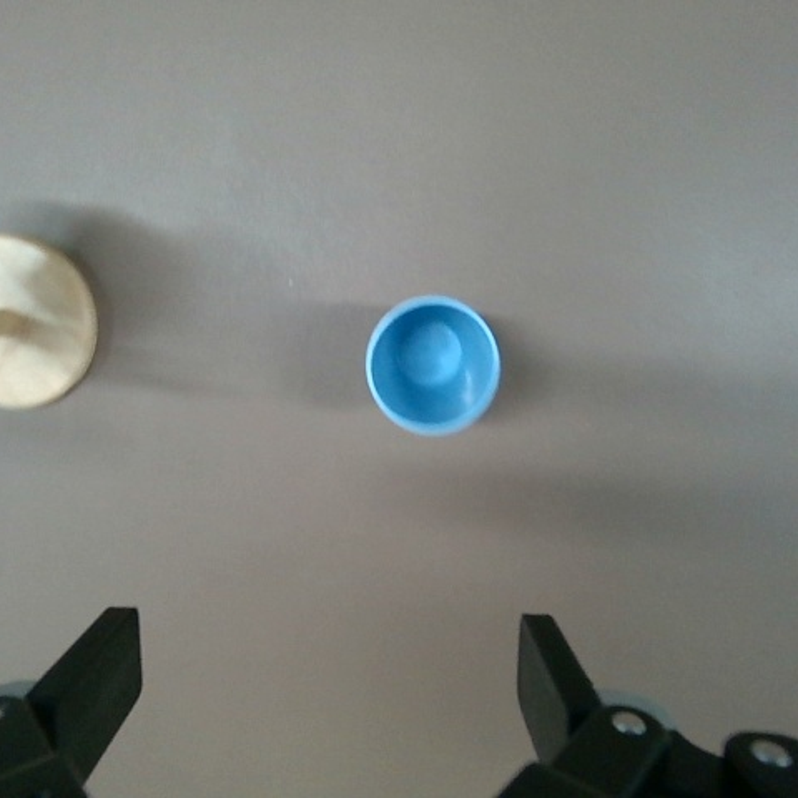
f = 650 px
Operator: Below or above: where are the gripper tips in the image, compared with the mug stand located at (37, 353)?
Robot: Below.
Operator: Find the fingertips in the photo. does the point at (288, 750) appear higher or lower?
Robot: Lower.
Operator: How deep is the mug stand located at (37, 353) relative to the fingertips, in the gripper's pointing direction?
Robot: 12.8 inches.
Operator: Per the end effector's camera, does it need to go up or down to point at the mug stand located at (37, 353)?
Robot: Up.
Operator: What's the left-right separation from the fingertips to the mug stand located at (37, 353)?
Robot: Left by 9.5 inches.
